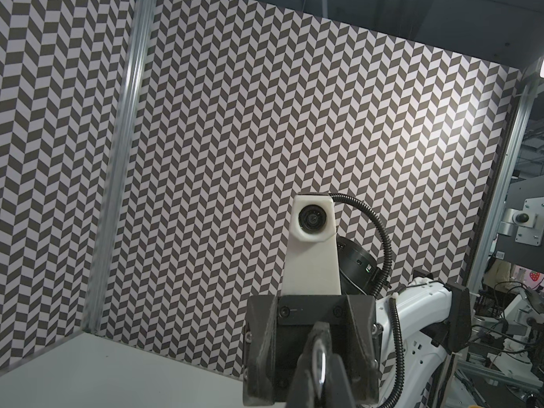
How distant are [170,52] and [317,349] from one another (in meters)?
0.871

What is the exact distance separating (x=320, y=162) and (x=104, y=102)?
0.567m

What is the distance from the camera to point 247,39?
74.8 cm

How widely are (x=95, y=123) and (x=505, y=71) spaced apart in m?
1.039

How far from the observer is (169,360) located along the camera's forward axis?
28.78 inches

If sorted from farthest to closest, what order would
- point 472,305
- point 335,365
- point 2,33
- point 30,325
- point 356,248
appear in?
point 30,325, point 2,33, point 472,305, point 356,248, point 335,365

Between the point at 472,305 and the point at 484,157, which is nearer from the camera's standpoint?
the point at 472,305

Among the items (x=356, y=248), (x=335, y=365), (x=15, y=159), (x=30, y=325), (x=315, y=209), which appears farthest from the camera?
(x=30, y=325)

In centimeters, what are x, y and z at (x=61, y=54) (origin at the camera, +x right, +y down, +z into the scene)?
(-42.2, -28.4, 64.3)

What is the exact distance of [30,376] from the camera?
628mm

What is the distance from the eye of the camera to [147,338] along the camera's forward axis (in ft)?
2.728

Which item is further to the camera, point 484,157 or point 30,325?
point 30,325

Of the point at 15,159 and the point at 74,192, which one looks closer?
the point at 15,159

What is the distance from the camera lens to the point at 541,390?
33.61 inches

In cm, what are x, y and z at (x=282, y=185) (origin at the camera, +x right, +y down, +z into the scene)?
(3.8, -4.5, 74.0)

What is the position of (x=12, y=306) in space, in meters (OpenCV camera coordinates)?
(-0.549, 0.210, 0.651)

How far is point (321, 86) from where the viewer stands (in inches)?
27.93

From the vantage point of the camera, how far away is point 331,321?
17.9cm

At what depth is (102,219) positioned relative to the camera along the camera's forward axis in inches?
32.21

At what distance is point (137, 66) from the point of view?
0.797 metres

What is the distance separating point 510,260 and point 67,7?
3.892ft

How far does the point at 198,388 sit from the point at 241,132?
0.625 m

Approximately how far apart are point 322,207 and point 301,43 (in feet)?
2.166
